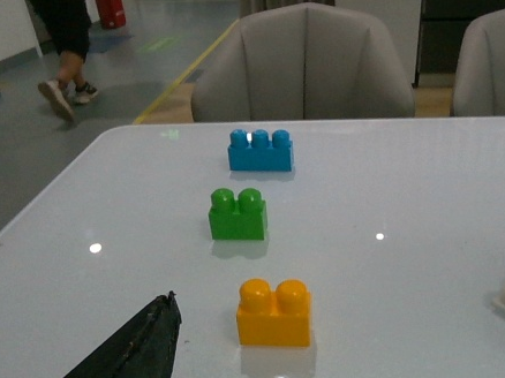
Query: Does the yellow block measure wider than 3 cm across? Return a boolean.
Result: true
